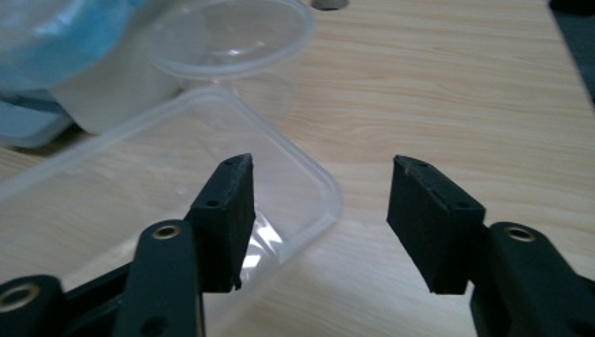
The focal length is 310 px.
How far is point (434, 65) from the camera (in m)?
0.289
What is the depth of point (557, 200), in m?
0.189
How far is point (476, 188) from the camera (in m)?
0.198
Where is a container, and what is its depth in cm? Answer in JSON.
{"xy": [228, 44], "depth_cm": 33.6}
